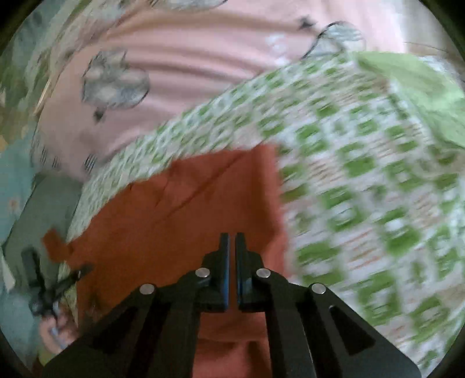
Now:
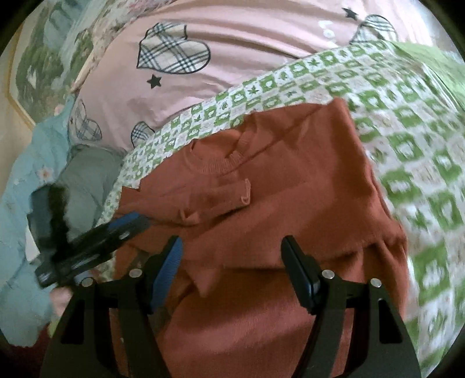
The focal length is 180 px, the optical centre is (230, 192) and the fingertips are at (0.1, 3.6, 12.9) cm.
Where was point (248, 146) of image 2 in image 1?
[172, 198]
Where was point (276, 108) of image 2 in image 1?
[200, 154]
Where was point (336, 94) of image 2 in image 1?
[270, 133]
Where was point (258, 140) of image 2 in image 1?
[181, 192]
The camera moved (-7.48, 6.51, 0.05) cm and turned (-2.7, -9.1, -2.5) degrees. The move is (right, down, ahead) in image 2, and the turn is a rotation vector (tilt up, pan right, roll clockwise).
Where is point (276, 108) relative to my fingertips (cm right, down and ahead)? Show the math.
In image 1: (200, 154)
Lens distortion: too large to triangulate
Depth by eye ≈ 25.9 cm
Right of the camera ≈ 7.4 cm
Down from the camera ≈ -13.4 cm
Offset = (right, down, depth) - fingertips = (7.4, -13.4, 25.9) - (0.1, 3.6, 12.9) = (7.3, -17.0, 13.0) cm
Between the fingers? no
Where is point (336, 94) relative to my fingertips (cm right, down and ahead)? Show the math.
In image 1: (270, 133)
Lens distortion: too large to triangulate
Depth by eye ≈ 20.9 cm
Right of the camera ≈ 16.3 cm
Down from the camera ≈ -14.9 cm
Offset = (right, down, depth) - fingertips = (16.3, -14.9, 20.9) - (0.1, 3.6, 12.9) = (16.2, -18.5, 8.0) cm
Between the fingers? no
